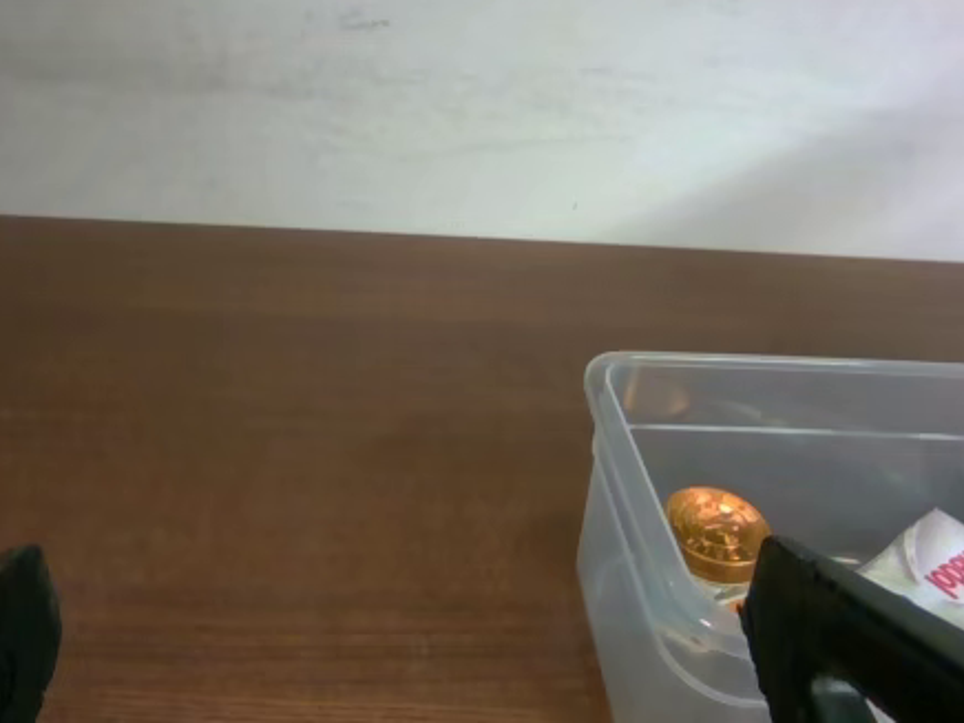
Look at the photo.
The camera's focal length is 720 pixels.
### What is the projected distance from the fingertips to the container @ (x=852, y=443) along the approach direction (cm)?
16.8 centimetres

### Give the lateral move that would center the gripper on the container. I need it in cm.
right: 18.0 centimetres

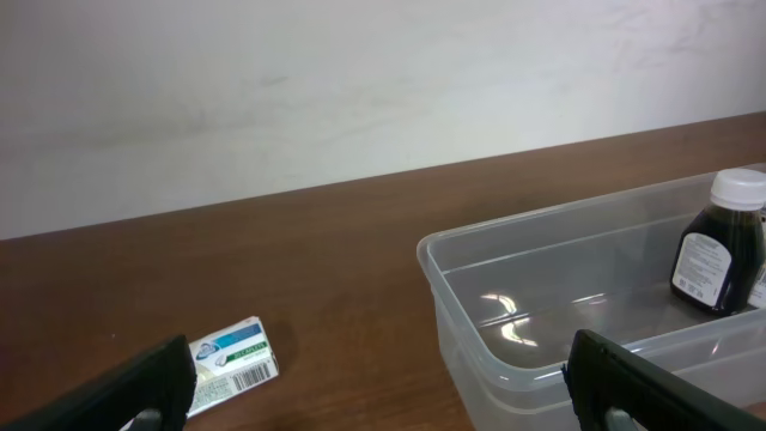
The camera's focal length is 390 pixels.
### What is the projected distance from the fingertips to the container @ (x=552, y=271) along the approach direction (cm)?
19.5 centimetres

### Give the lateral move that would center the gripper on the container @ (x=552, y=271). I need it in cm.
right: 13.7 centimetres

